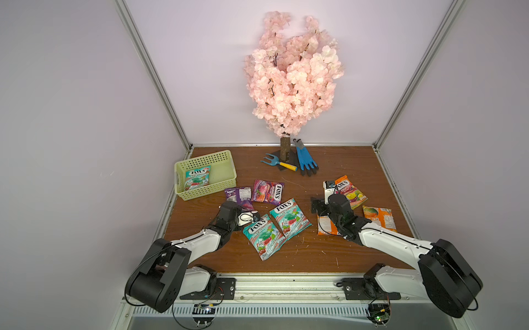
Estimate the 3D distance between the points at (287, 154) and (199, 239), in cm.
66.8
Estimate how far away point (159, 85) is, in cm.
93.6
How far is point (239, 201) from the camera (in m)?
0.96
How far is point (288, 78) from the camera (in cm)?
67.0
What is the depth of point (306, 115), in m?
0.73
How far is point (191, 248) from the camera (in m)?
0.50
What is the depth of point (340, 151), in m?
1.21
